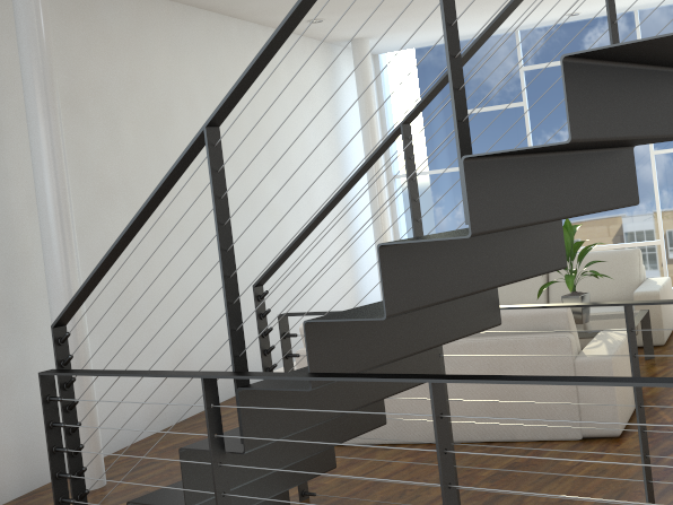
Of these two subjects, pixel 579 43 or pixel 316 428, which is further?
pixel 579 43

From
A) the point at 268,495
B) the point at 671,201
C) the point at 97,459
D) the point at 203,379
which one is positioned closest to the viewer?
the point at 203,379

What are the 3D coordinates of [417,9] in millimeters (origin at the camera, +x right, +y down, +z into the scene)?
(575, -1728, 7046)

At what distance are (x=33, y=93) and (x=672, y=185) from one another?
5.65 meters

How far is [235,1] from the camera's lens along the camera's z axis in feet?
20.1

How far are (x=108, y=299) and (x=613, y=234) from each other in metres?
4.84

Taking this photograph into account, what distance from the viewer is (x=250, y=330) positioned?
6.45 m

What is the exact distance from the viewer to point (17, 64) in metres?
4.62

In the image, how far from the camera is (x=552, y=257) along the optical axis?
288 cm

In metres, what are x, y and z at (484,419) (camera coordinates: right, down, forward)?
(0.64, 0.72, 4.32)

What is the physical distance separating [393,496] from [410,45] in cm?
571

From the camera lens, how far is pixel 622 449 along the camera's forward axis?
3.96m

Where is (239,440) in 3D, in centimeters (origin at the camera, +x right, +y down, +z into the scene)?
(-26, 50, 271)

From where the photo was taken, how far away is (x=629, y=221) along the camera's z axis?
8.37 meters

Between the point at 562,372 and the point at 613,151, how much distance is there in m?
1.69

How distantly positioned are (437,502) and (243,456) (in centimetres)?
99

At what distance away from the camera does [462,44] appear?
8.77 metres

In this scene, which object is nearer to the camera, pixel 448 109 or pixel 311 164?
pixel 311 164

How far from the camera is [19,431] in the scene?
175 inches

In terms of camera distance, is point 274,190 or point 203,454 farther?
point 274,190

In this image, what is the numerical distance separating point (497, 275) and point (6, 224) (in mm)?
2645

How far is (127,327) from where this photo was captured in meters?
5.23

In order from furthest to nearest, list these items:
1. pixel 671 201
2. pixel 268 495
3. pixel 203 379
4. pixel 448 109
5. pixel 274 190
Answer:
pixel 448 109
pixel 671 201
pixel 274 190
pixel 268 495
pixel 203 379
